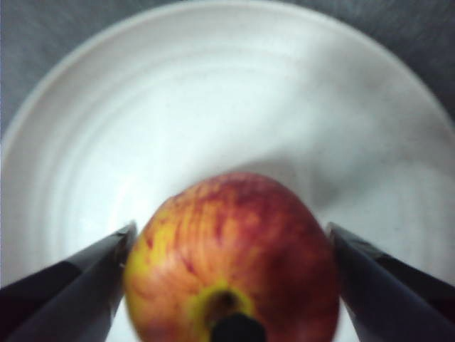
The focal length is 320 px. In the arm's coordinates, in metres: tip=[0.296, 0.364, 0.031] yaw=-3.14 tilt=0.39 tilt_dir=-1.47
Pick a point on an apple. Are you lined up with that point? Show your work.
Apple: at (234, 257)
Spot straight below the gripper: (232, 232)
Gap right in the image ≈ 0.002 m
Gap up in the image ≈ 0.003 m
Image right, in the arm's axes = (cos(yaw), sin(yaw)) = (cos(-3.14), sin(-3.14)) = (-1.000, -0.002)
Image up, in the arm's axes = (-sin(yaw), cos(yaw)) = (0.002, -1.000)
Move = gap right × image right + gap up × image up = 0.002 × (-1.000, -0.002) + 0.003 × (0.002, -1.000) = (-0.002, -0.003) m
New position = tip + move = (0.296, 0.364) + (-0.002, -0.003) = (0.294, 0.361) m
Distance to move = √((-0.002)² + (-0.003)²) = 0.004 m
Lined up (within 0.02 m)? 0.004 < 0.02, so yes
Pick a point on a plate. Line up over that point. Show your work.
Plate: at (106, 107)
Spot straight below the gripper: (232, 232)
Gap right in the image ≈ -0.055 m
Gap up in the image ≈ 0.051 m
Image right, in the arm's axes = (cos(yaw), sin(yaw)) = (cos(-3.14), sin(-3.14)) = (-1.000, -0.002)
Image up, in the arm's axes = (-sin(yaw), cos(yaw)) = (0.002, -1.000)
Move = gap right × image right + gap up × image up = -0.055 × (-1.000, -0.002) + 0.051 × (0.002, -1.000) = (0.055, -0.051) m
New position = tip + move = (0.296, 0.364) + (0.055, -0.051) = (0.351, 0.313) m
Distance to move = √(0.055² + (-0.051)²) = 0.075 m
Lined up before moving (within 0.02 m)? 0.075 ≥ 0.02, so no
